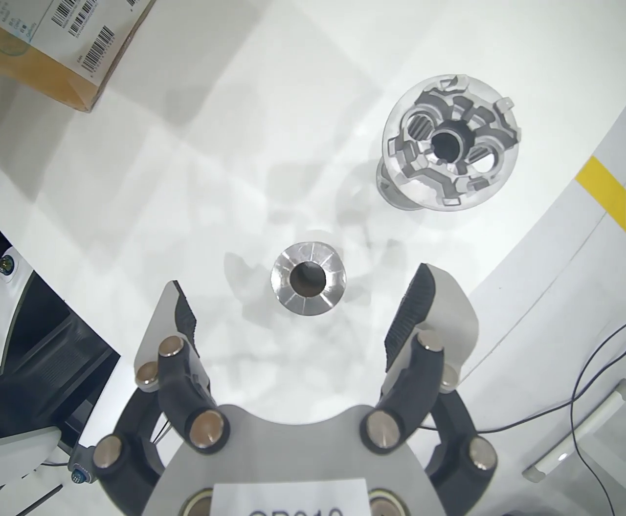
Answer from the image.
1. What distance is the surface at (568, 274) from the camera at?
~66 centimeters
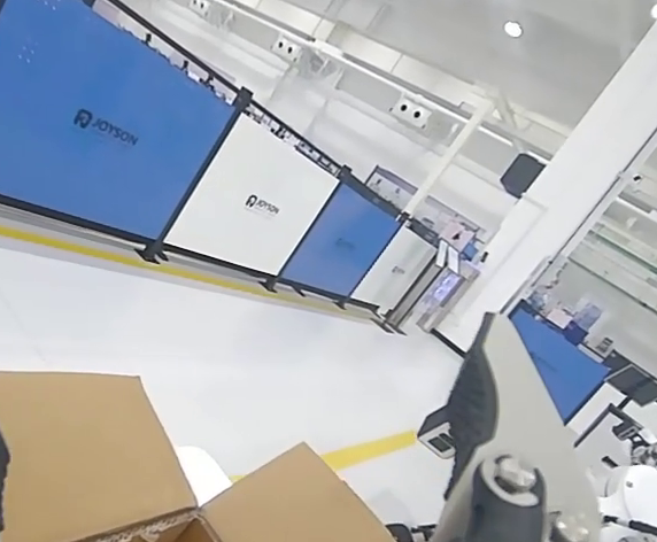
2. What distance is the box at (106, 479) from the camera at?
~35 centimeters
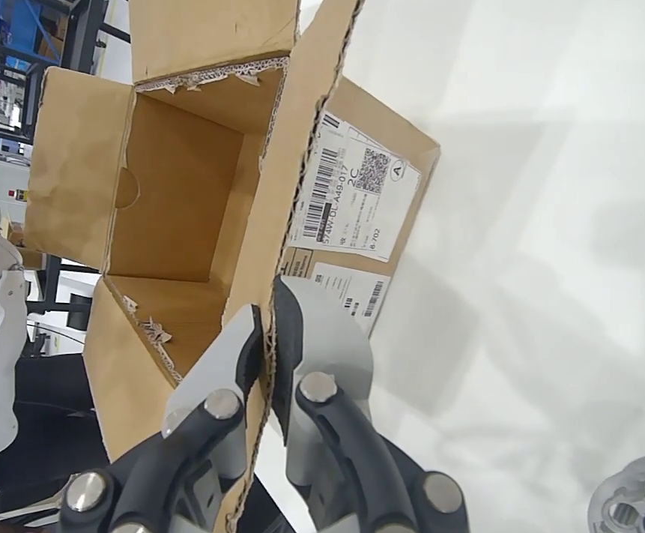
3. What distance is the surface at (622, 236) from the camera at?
~22 centimeters
